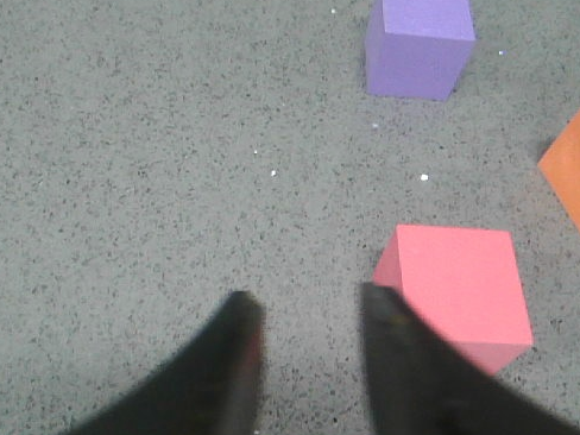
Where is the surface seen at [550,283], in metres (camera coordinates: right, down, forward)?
(0.160, 0.040, 0.355)

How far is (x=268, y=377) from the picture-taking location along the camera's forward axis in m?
0.314

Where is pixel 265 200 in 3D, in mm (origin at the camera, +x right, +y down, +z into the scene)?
(-15, -11, 368)

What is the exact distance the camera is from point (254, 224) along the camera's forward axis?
0.359 meters

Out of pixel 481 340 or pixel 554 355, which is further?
pixel 554 355

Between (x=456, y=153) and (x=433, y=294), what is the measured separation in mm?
154

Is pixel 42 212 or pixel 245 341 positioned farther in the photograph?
pixel 42 212

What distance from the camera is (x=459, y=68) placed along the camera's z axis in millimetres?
397

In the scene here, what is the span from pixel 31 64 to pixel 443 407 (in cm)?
40.8

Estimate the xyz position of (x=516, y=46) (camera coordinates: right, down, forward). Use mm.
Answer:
(183, -138, 462)

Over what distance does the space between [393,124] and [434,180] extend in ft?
0.171

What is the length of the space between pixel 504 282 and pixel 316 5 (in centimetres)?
28.6

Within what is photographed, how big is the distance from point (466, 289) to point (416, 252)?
29mm

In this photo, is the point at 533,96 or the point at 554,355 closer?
the point at 554,355

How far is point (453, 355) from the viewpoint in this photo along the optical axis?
0.299 ft

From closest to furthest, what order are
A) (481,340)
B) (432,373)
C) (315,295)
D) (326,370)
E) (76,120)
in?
(432,373)
(481,340)
(326,370)
(315,295)
(76,120)

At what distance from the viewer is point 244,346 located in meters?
0.096

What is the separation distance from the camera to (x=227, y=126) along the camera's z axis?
15.58 inches

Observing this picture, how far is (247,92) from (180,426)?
36.1 cm

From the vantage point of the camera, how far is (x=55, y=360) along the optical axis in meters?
0.309

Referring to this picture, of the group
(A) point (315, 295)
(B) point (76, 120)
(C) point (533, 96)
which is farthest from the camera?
(C) point (533, 96)

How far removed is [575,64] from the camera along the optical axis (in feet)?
1.498

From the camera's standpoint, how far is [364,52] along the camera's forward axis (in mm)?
444
